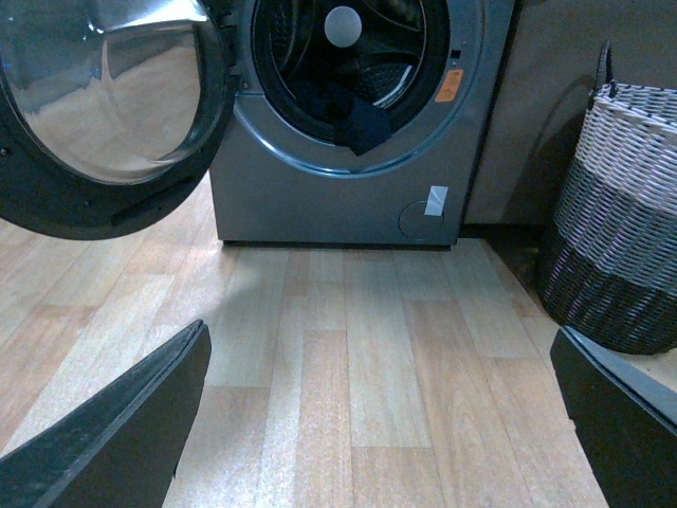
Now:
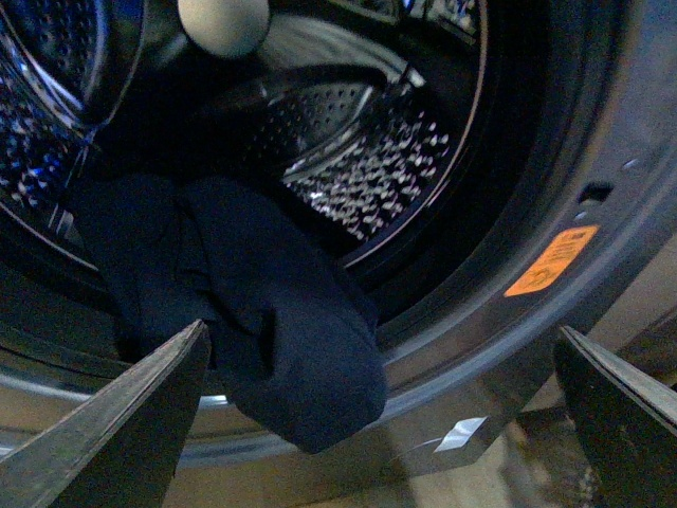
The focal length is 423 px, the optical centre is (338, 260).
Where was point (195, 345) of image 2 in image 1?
on the gripper
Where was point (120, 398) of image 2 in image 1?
on the gripper
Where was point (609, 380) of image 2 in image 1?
on the gripper
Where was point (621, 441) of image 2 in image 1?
on the gripper
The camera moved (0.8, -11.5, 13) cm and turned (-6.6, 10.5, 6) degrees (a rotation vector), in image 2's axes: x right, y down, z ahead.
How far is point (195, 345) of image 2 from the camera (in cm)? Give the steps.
Match in image 1: it moves with the camera, so can't triangulate
Estimated depth ≈ 9.1 cm
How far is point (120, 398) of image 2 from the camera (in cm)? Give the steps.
Match in image 1: it moves with the camera, so can't triangulate
Estimated depth ≈ 7.2 cm
